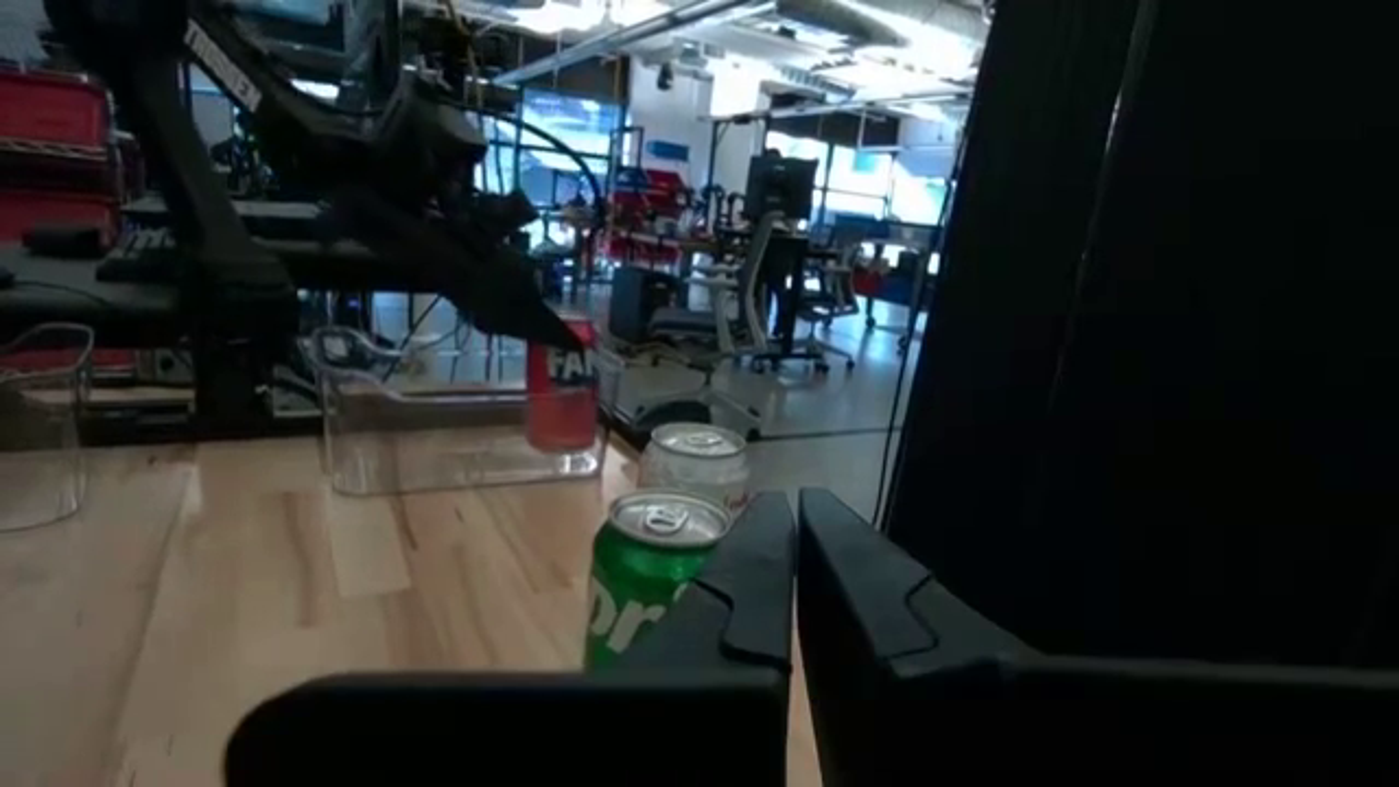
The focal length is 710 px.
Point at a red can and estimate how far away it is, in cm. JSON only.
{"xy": [560, 374], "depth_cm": 59.9}
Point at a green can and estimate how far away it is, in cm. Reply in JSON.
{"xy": [663, 532], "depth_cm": 29.1}
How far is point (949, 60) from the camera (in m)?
4.909
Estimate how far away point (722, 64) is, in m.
4.976
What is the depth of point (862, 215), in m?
4.922
